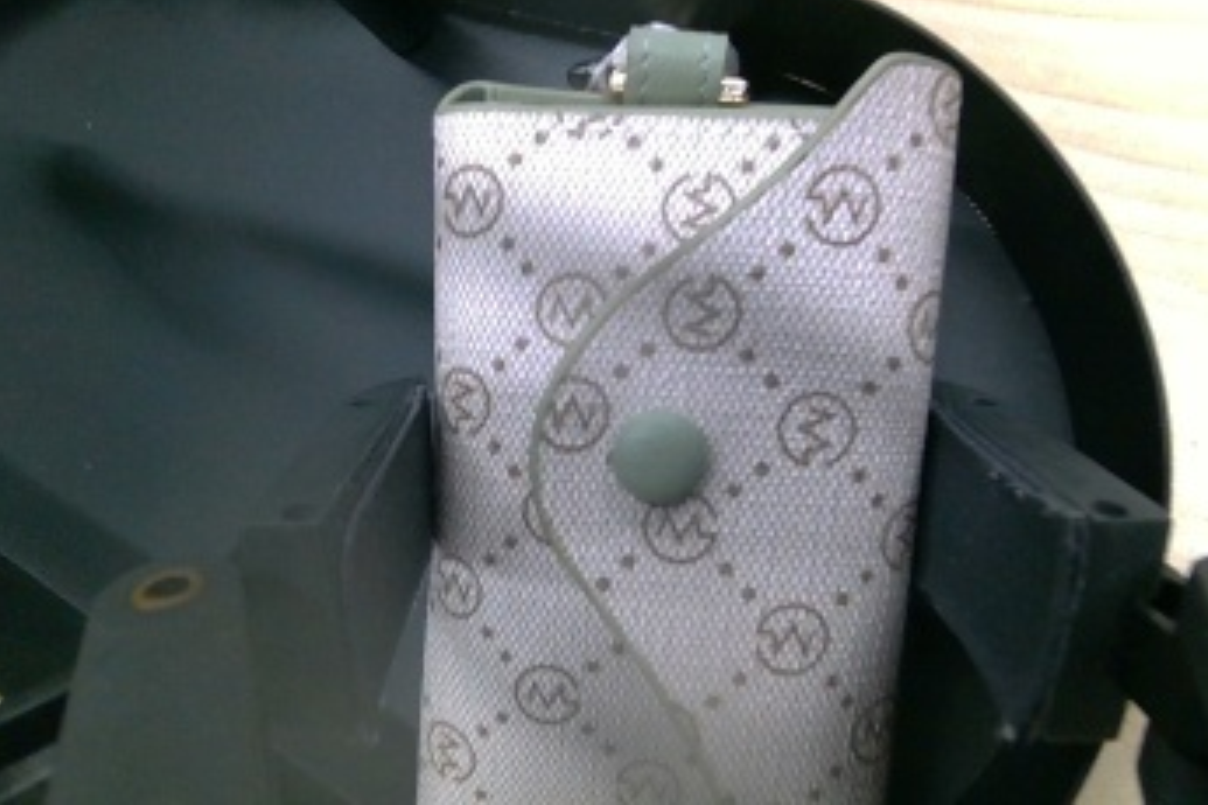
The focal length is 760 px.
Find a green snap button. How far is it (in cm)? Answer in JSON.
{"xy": [660, 453], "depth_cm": 7.4}
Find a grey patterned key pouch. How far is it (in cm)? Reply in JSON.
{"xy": [691, 243], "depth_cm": 7.2}
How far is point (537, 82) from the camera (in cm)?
14.5
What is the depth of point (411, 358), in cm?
14.6
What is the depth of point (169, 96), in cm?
17.6
